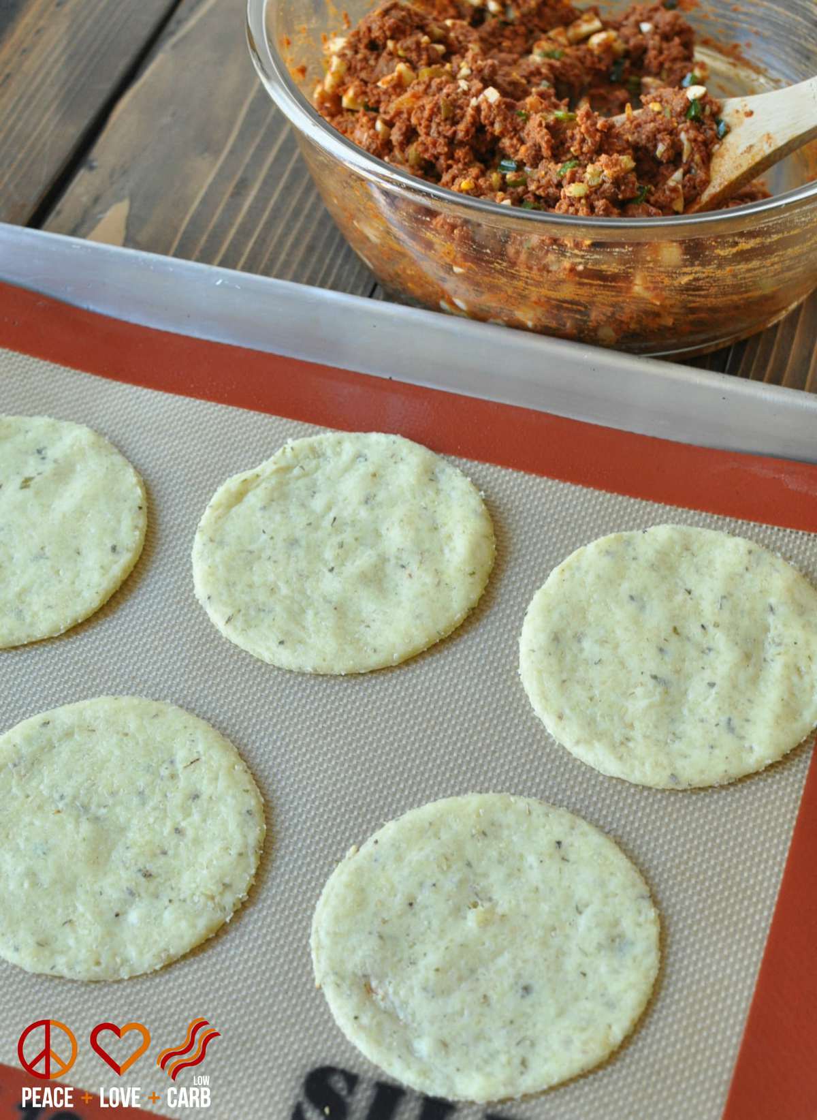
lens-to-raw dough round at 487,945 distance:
46.2 cm
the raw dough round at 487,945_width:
9.6 cm
